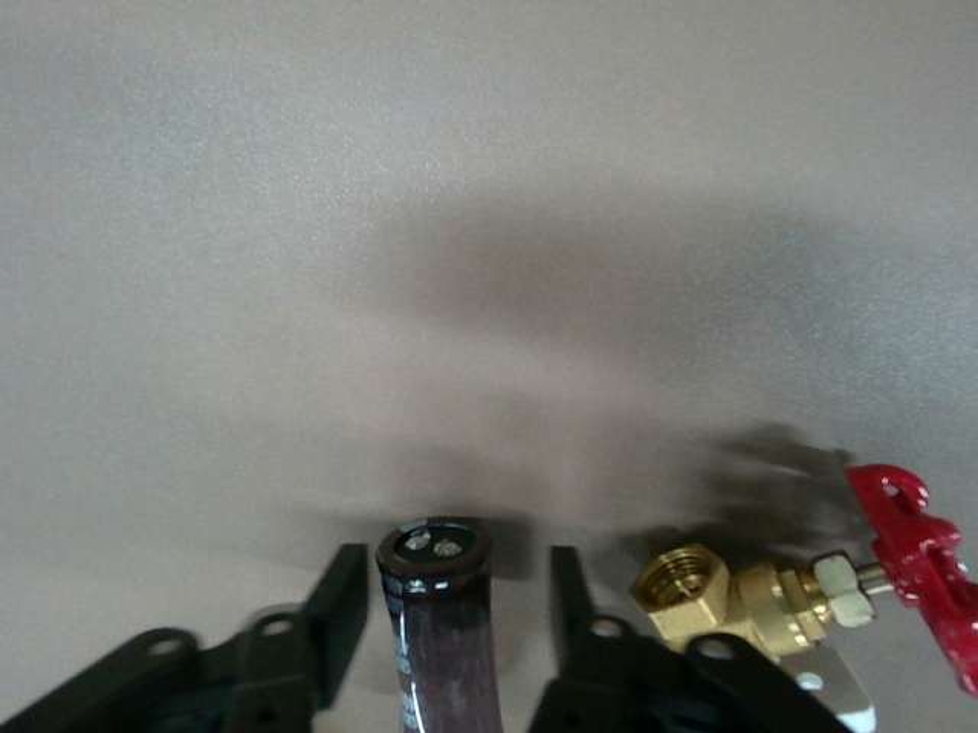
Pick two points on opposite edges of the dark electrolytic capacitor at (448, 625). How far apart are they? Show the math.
Real span ≈ 2.4 cm
Edge pixels: (393, 630), (489, 623)
Span in pixels = √((489 − 393)² + (630 − 623)²) = 96 px
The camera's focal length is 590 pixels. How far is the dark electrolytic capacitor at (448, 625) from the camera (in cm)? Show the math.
Depth = focal length × real span / span in pixels = 590 × 2.4 / 96 = 14.8 cm
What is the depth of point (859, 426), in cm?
15.6
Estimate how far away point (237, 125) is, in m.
0.148
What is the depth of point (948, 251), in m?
0.146
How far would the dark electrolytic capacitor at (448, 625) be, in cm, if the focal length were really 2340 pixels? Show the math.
Depth = focal length × real span / span in pixels = 2340 × 2.4 / 96 = 58.5 cm
